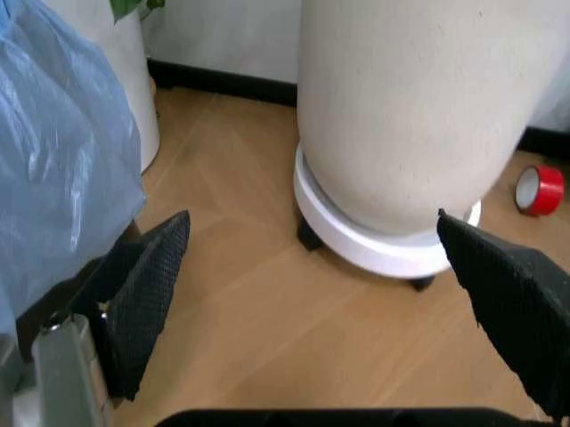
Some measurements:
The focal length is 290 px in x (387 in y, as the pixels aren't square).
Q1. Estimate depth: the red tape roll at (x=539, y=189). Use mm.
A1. 662 millimeters

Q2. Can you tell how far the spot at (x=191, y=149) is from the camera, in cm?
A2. 80 centimeters

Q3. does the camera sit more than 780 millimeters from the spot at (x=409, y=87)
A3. no

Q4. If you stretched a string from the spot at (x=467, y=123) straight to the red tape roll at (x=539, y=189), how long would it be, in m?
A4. 0.49 meters

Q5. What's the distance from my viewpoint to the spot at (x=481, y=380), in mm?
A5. 483 millimeters

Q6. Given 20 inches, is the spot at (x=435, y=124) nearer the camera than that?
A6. yes

